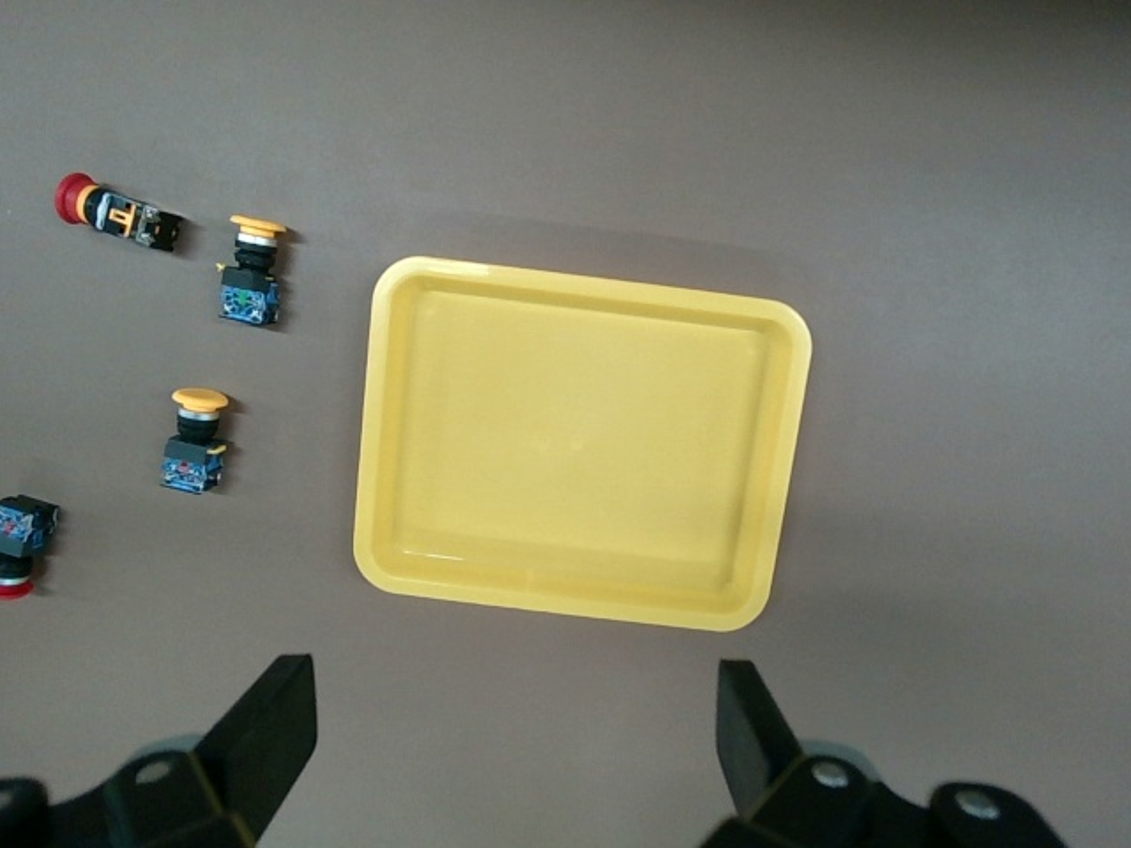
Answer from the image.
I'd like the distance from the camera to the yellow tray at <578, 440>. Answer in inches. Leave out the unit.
21.8
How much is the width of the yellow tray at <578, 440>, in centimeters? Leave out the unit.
33.2
